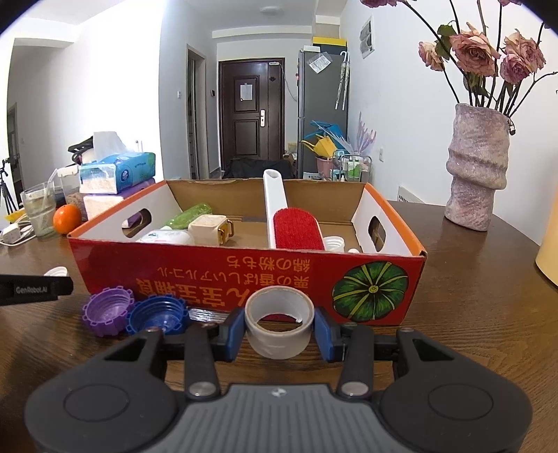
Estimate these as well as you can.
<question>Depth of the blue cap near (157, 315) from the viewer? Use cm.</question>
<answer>19.9</answer>
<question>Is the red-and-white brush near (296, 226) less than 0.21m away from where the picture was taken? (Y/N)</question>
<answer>N</answer>
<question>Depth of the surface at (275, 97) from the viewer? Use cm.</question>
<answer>392.5</answer>
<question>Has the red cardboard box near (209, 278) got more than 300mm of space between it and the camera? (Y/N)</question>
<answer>N</answer>
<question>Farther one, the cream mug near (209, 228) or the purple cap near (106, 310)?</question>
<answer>cream mug</answer>
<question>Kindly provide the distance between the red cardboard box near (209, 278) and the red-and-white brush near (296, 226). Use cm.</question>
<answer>11.2</answer>
